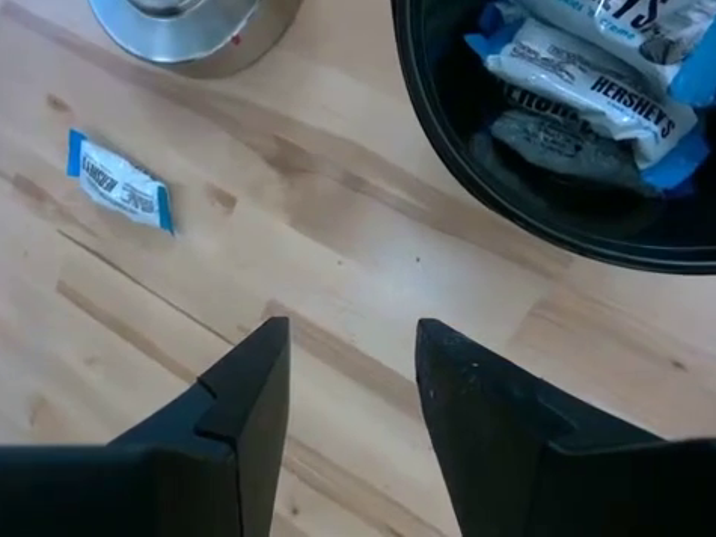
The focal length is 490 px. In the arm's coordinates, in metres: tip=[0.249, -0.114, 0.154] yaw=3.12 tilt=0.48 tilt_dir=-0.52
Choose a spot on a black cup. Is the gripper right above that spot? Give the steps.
Black cup: at (608, 116)
Where the gripper would land: (469, 261)
Gap right in the image ≈ 0.053 m
Gap up in the image ≈ 0.060 m
Image right, in the arm's axes = (cos(yaw), sin(yaw)) = (cos(3.12), sin(3.12)) = (-1.000, 0.022)
Image up, in the arm's axes = (-sin(yaw), cos(yaw)) = (-0.022, -1.000)
Move = gap right * image right + gap up * image up = 0.053 * (-1.000, 0.022) + 0.060 * (-0.022, -1.000) = (-0.054, -0.059) m
Target = tip + move = (0.249, -0.114) + (-0.054, -0.059) = (0.195, -0.173) m
Distance to move = sqrt((-0.054)^2 + (-0.059)^2) = 0.080 m
Lined up (within 0.02 m)? 0.080 >= 0.02, so no
